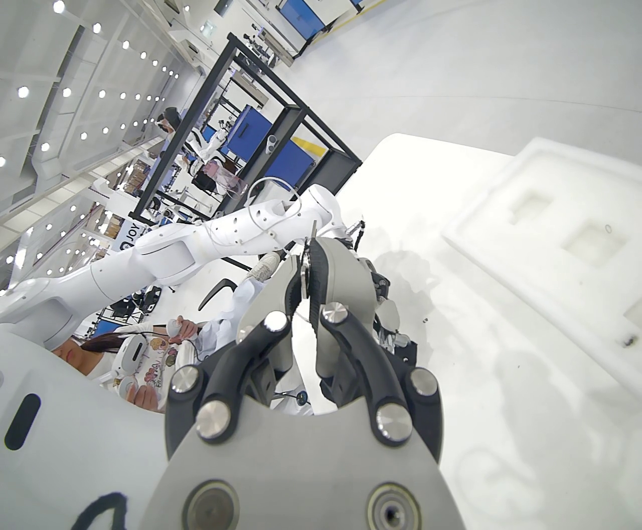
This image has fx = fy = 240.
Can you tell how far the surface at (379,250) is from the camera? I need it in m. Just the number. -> 0.535
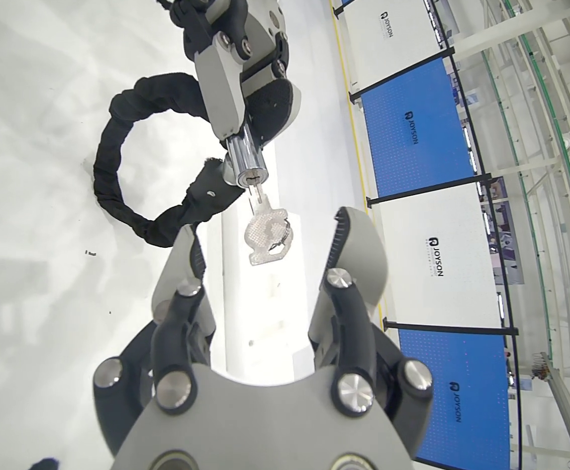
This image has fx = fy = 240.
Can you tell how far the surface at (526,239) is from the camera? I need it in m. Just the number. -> 2.977
